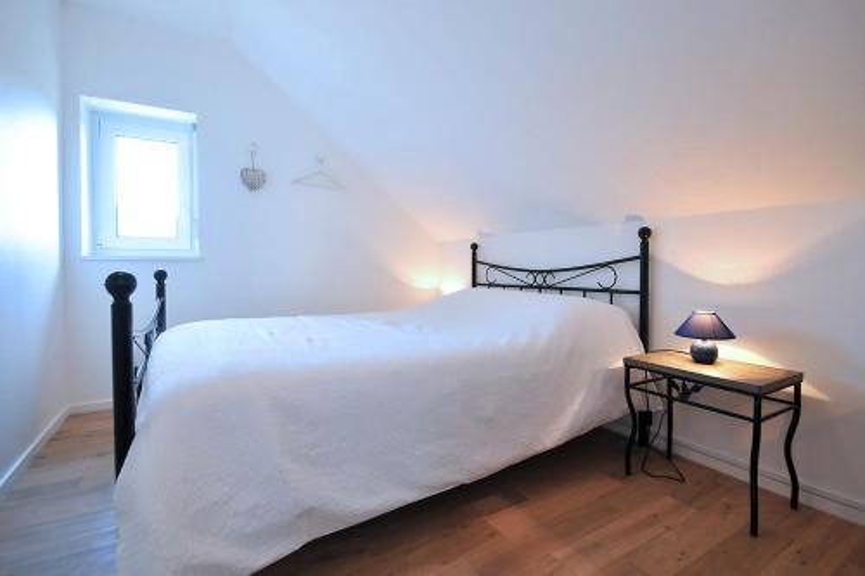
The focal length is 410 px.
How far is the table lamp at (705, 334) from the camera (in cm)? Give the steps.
Edges: (680, 324), (716, 361)
Real size: about 21.5 cm
Apparent size = sqrt((716 - 680)^2 + (361 - 324)^2) = 52 px
Distance = focal length * real size / apparent size = 410 * 21.5 / 52 = 169.5 cm
